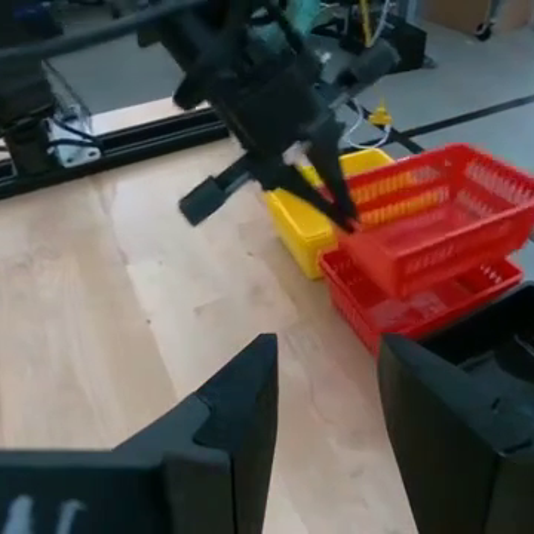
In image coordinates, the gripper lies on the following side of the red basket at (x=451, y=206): left.
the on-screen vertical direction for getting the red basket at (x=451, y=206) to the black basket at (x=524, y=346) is down
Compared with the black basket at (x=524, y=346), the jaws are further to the left in the image.
